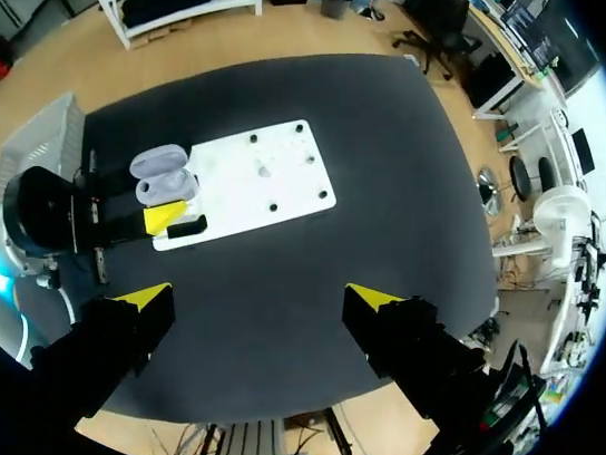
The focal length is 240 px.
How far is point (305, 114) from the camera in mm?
393

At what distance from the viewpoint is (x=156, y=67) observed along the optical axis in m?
1.133

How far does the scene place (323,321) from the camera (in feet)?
1.153

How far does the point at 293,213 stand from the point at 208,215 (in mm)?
130

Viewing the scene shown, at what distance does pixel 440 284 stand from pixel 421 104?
1.291 ft

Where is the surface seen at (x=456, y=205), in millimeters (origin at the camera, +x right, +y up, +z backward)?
(327, 36, -422)

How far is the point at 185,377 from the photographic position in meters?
0.301

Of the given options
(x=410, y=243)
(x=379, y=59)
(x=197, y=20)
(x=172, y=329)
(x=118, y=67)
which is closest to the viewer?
(x=172, y=329)

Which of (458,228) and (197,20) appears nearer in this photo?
(458,228)

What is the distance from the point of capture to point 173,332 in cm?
31.0

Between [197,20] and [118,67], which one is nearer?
[118,67]

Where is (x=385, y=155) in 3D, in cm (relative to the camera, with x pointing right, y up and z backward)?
(15.8, 12.9, -40.7)

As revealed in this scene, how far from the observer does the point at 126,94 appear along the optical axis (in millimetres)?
1078

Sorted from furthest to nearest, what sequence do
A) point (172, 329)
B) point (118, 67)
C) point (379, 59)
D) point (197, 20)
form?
point (197, 20), point (118, 67), point (379, 59), point (172, 329)

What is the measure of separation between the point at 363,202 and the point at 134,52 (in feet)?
6.756

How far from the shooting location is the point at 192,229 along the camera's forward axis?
0.306 m

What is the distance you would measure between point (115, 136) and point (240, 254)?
0.348 metres

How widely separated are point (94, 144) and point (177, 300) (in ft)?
1.201

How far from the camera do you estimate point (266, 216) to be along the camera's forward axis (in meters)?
0.353

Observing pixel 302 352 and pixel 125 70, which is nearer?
pixel 302 352

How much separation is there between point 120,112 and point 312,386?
0.644 metres

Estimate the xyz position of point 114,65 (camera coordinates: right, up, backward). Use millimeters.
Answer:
(-1455, 1277, -1070)

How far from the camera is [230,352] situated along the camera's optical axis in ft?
1.056
